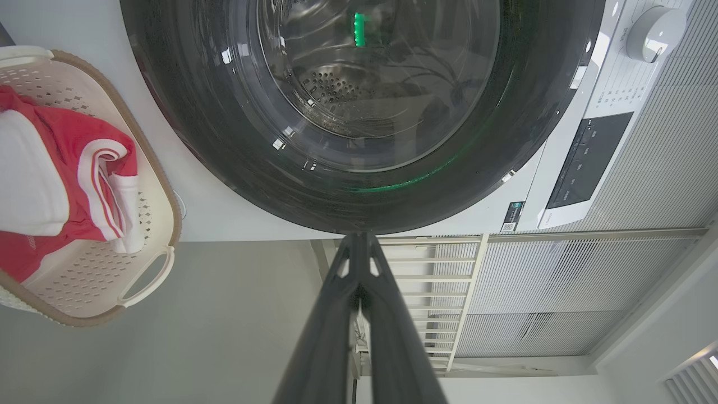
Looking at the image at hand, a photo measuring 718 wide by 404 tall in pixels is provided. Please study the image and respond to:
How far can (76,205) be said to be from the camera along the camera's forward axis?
31.4cm

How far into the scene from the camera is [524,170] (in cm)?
39.4

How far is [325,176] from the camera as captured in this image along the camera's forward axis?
1.272ft

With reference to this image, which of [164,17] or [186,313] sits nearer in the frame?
[164,17]

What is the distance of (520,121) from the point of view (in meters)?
0.307

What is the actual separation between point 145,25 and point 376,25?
0.818ft

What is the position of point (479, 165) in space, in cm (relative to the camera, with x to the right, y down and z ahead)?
(15.5, -3.6, 34.8)

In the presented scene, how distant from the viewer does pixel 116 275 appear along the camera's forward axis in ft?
1.211

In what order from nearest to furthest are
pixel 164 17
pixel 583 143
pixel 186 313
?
pixel 164 17 → pixel 583 143 → pixel 186 313

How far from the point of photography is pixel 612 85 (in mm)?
322

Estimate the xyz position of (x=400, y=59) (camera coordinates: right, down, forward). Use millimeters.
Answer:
(52, -166, 332)

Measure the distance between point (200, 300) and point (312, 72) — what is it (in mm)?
646

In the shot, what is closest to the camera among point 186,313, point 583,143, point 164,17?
point 164,17

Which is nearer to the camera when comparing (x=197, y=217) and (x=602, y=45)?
(x=602, y=45)

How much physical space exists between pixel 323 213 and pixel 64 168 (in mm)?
326

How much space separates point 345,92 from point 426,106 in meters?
0.109

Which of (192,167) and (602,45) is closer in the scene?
(602,45)

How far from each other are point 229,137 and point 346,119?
0.155 meters

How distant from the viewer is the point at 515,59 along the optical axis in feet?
0.938

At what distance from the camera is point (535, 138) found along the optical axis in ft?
1.012

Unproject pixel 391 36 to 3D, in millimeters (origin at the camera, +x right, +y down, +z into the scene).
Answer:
(39, -189, 322)

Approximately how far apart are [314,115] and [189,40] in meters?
0.165

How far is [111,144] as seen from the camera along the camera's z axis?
1.135 ft
